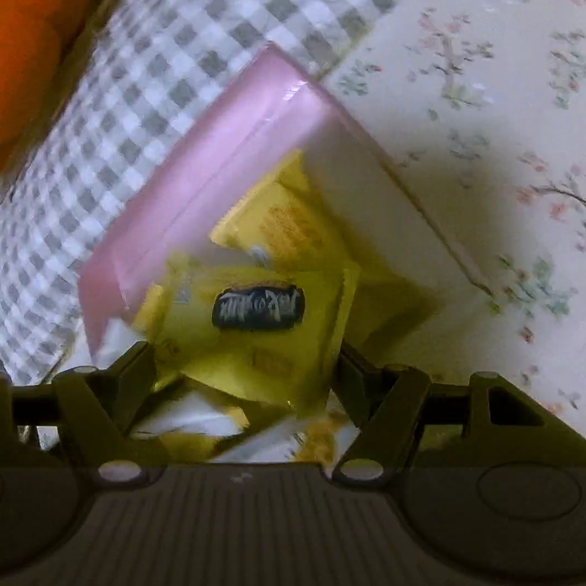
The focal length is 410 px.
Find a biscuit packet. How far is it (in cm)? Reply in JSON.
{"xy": [281, 220], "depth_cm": 20.0}
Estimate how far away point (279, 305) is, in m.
0.124
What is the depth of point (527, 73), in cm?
16.6
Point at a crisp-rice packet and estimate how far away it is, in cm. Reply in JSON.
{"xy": [250, 332], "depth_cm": 12.5}
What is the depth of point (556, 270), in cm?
14.6
